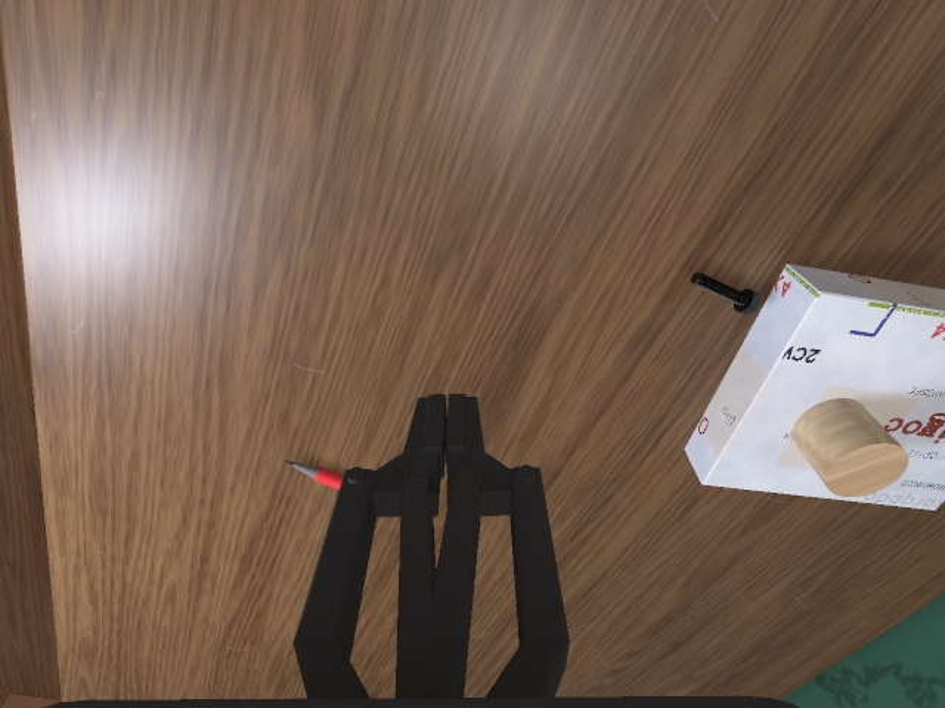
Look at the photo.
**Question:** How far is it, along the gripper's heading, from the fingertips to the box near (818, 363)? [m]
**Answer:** 0.07

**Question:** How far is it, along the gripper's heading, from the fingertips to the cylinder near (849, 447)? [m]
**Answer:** 0.04

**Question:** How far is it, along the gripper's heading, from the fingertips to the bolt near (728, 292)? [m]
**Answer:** 0.09

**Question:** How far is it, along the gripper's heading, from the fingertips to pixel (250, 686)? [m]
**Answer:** 0.09

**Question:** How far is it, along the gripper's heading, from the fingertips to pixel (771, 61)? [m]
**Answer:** 0.10

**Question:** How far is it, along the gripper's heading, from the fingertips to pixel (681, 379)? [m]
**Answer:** 0.10

